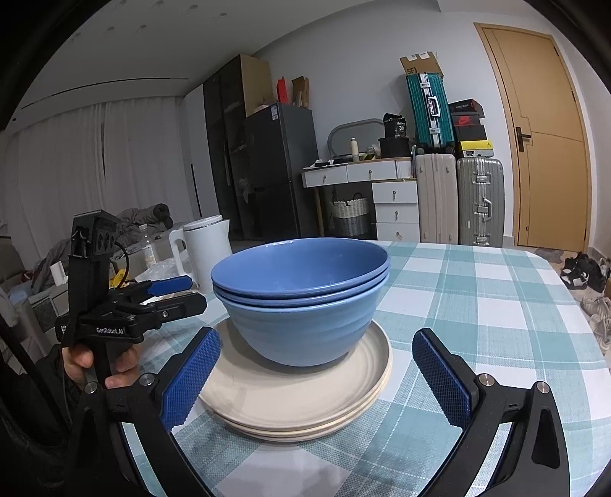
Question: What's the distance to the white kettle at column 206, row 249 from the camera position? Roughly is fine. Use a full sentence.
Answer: Along the camera's viewing axis, the white kettle at column 206, row 249 is 2ft out.

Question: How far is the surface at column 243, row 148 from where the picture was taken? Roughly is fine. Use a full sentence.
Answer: The surface at column 243, row 148 is at a depth of 7ft.

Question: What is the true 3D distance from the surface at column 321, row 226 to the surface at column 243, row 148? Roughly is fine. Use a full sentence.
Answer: From the surface at column 321, row 226 to the surface at column 243, row 148 it is 4ft.

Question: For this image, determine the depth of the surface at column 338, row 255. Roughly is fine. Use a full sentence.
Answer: The surface at column 338, row 255 lies at roughly 1ft from the camera.

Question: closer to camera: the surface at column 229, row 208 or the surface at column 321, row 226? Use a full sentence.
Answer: The surface at column 229, row 208 and the surface at column 321, row 226 differ in depth, and the closer of them is the surface at column 321, row 226.

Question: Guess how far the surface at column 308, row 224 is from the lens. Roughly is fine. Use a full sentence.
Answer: By my estimate, the surface at column 308, row 224 is 7ft from the camera.

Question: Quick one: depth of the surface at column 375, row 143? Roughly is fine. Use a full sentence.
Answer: The scene depth at the surface at column 375, row 143 is 6ft.

